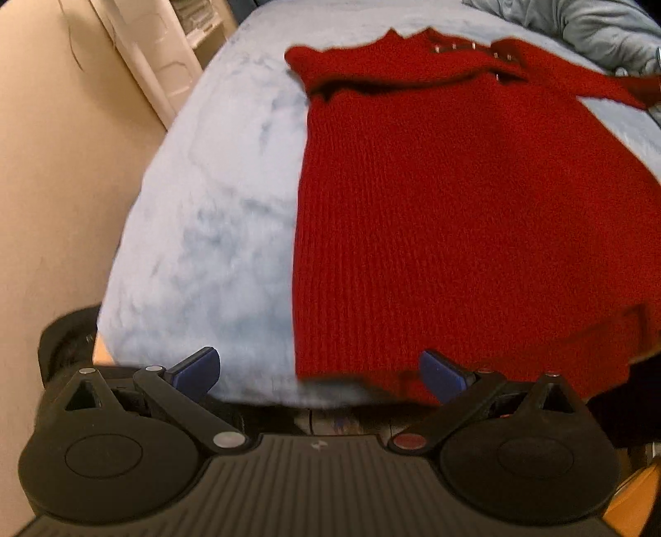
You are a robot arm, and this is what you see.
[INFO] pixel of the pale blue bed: (x=215, y=215)
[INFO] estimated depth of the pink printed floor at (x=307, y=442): no pink printed floor visible
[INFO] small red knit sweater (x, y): (x=455, y=198)
